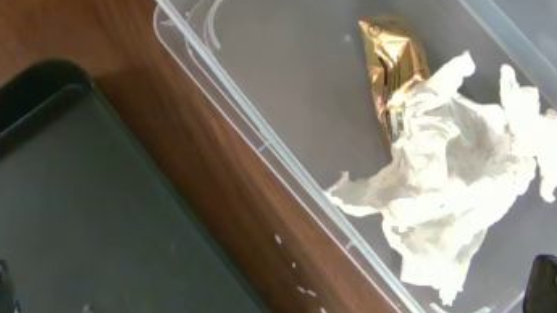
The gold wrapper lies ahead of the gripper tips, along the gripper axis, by 9.5 inches.
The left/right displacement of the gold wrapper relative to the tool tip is 3.0 inches to the right.
